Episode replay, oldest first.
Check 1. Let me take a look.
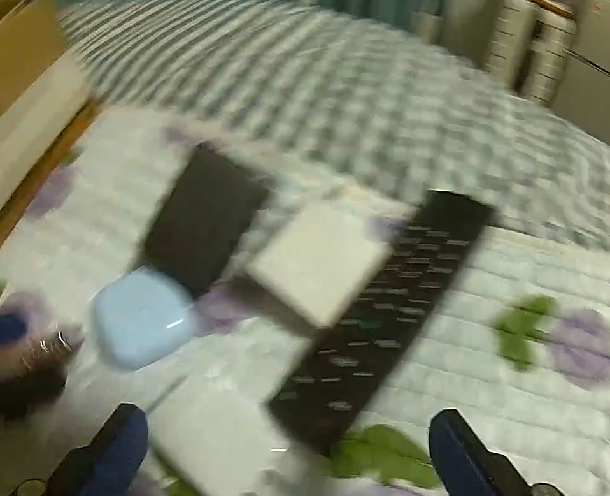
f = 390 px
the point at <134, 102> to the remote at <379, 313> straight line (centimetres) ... 21.8
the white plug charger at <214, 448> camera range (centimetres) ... 14.4
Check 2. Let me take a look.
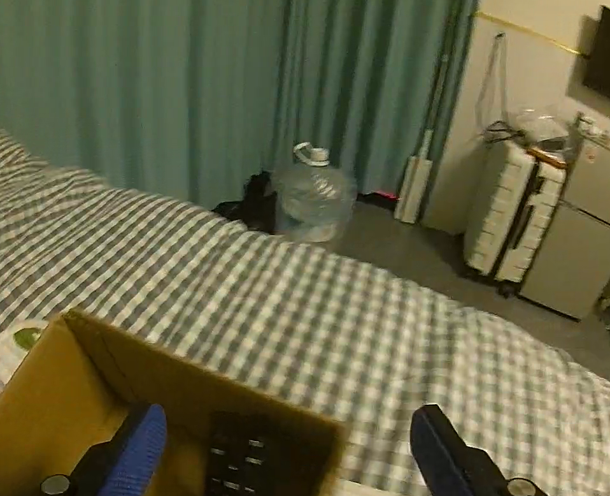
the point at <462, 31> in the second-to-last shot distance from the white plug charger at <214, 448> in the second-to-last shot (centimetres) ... 201.2
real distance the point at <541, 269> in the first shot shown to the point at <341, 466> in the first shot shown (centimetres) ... 14.3
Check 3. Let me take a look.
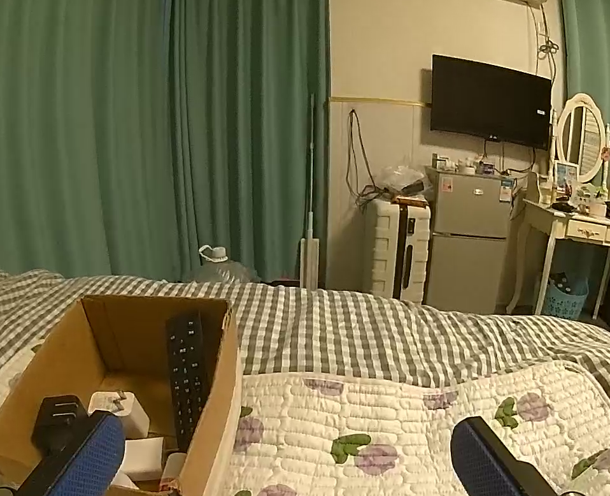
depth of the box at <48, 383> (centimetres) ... 30.4
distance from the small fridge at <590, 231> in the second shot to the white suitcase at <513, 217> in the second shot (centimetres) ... 35.9
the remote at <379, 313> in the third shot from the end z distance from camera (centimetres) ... 17.3
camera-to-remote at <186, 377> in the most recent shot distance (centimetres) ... 34.5
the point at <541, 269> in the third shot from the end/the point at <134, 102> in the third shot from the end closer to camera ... point at <541, 269> in the third shot from the end
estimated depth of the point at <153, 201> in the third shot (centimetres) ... 202.0
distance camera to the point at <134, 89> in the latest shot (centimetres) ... 169.2
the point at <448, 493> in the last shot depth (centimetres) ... 29.4
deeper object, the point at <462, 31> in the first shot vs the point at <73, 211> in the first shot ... point at <462, 31> in the first shot
